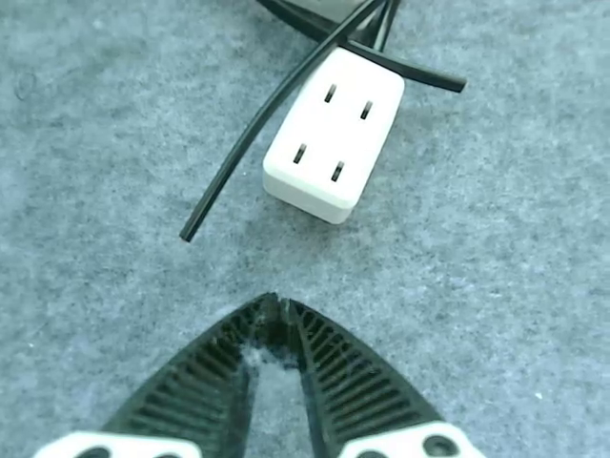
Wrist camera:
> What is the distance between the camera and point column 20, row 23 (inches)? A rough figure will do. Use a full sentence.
Point column 20, row 23 appears at a camera distance of 6 inches.
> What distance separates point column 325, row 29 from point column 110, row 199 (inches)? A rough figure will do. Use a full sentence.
Taking depth into account, point column 325, row 29 and point column 110, row 199 are 4 inches apart.
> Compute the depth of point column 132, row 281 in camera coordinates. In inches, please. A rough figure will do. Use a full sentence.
The distance between the camera and point column 132, row 281 comes out to 6 inches.
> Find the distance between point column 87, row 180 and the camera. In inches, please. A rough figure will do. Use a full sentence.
The z-distance from the camera to point column 87, row 180 is 6 inches.
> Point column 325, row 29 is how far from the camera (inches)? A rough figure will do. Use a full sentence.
The camera sees point column 325, row 29 at a depth of 6 inches.
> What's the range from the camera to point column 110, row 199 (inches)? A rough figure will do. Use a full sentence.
Point column 110, row 199 is at a depth of 6 inches.
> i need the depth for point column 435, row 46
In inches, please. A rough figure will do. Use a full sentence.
From where the picture was taken, point column 435, row 46 is about 6 inches away.
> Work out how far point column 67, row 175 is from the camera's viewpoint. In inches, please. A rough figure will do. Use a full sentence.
The range from the camera to point column 67, row 175 is 6 inches.
